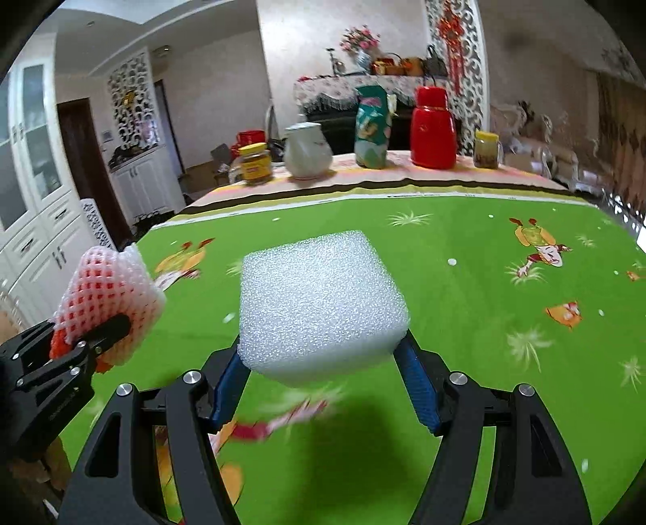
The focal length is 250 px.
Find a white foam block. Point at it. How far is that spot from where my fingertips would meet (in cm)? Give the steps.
Where the fingertips would meet: pixel (327, 335), depth ≈ 12.9 cm
White foam block: pixel (324, 310), depth ≈ 9.4 cm
Forward = object depth − fingertip depth = 9.4 − 12.9 = -3.5 cm
Right of the fingertips ≈ -0.1 cm
Down from the fingertips ≈ -2.0 cm
Distance = √(forward² + right² + down²) = √((-3.5)² + (-0.1)² + (-2.0)²) = 4.0 cm
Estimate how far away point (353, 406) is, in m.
0.170
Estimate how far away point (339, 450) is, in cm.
14.2
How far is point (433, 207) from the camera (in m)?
0.408
